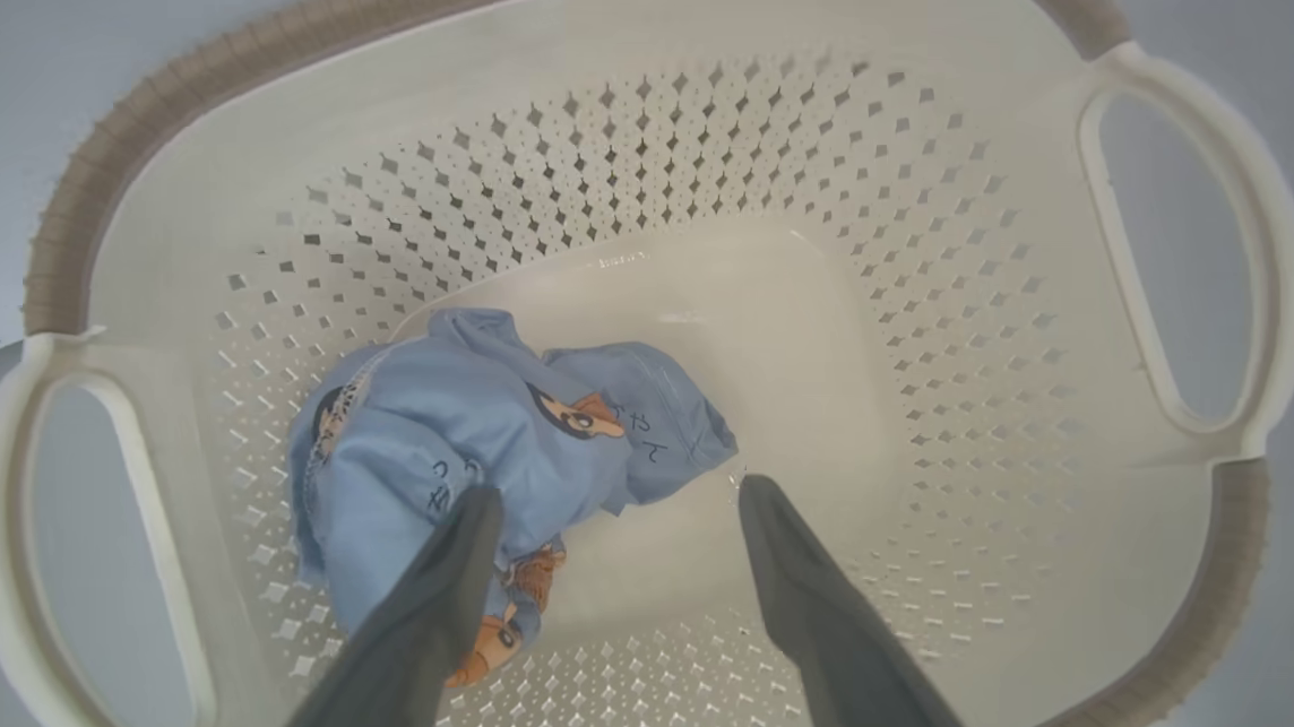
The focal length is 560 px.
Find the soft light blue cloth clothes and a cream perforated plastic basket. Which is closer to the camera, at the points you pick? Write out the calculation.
Soft light blue cloth clothes: pixel (457, 430), depth ≈ 17.6 cm
Cream perforated plastic basket: pixel (931, 340), depth ≈ 24.3 cm
Depths: 17.6 < 24.3
Closer to the camera: soft light blue cloth clothes
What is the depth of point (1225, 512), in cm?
14.1
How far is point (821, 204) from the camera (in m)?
0.256
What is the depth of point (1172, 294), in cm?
28.9
